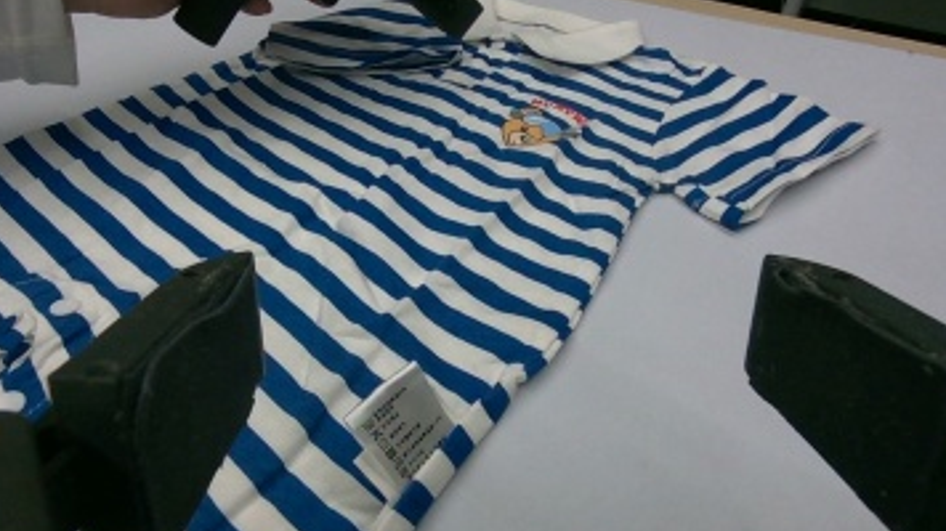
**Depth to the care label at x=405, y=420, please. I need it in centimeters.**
approx. 15.4 cm

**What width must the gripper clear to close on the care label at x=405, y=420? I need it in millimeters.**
approx. 26 mm

